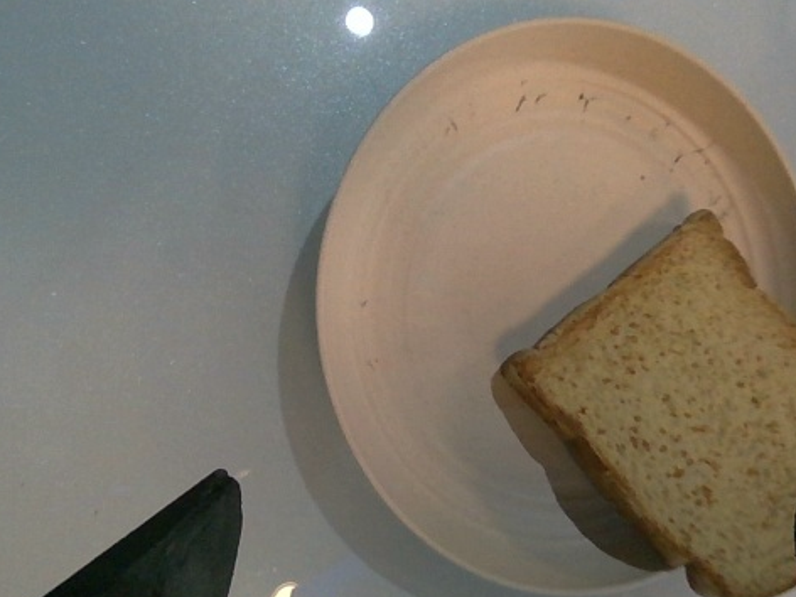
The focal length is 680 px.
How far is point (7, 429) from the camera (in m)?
0.22
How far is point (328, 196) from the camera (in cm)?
25.5
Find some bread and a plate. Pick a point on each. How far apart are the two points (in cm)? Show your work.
Bread: at (699, 407), depth ~ 26.2 cm
Plate: at (545, 150), depth ~ 28.1 cm
Offset in the image plane ~ 12.0 cm
Depth offset = 28.1 - 26.2 = 1.9 cm
Straight-line distance = sqrt(offset in the image plane**2 + depth offset**2) = sqrt(12.0**2 + 1.9**2) = 12.1 cm
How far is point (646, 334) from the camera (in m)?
0.27
